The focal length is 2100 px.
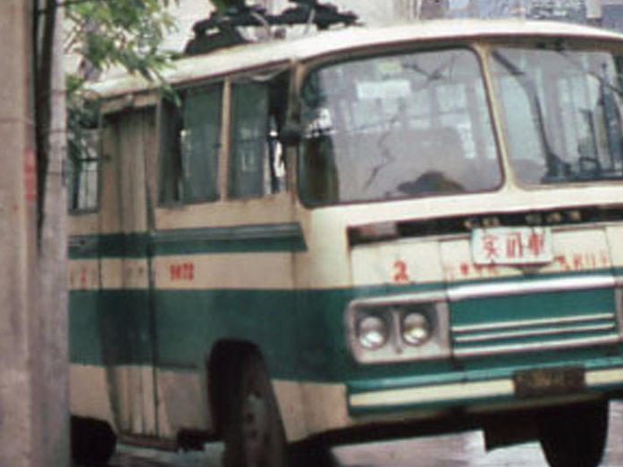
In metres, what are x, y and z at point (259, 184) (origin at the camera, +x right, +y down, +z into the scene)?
(-0.31, -0.29, 12.47)

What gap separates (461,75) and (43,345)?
2941mm

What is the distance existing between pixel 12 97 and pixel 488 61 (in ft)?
10.6

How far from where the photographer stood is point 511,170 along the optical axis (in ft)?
39.7

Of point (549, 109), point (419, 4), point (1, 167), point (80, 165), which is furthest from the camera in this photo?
point (419, 4)

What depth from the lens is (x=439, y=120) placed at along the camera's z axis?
1216 centimetres

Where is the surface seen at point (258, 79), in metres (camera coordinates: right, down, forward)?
(-0.32, -0.93, 12.59)

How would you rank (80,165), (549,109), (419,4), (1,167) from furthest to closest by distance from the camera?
(419,4), (80,165), (549,109), (1,167)

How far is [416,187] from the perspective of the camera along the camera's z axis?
11966 millimetres

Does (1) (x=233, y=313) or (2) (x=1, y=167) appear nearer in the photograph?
(2) (x=1, y=167)

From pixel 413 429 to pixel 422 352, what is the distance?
28.7 inches

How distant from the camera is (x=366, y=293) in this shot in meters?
11.6

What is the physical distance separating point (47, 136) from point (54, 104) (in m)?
0.58

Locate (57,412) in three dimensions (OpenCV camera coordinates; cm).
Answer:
(-156, 110, 1289)

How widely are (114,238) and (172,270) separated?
107 cm

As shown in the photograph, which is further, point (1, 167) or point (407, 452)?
point (407, 452)

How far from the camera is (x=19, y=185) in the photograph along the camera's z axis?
10.3 meters

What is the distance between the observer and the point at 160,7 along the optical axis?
16.8 m

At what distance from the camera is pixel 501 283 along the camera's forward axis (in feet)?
38.8

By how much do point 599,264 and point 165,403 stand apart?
10.6 feet

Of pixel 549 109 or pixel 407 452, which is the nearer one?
pixel 549 109

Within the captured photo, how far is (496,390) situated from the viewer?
38.5 ft

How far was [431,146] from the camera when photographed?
1209cm
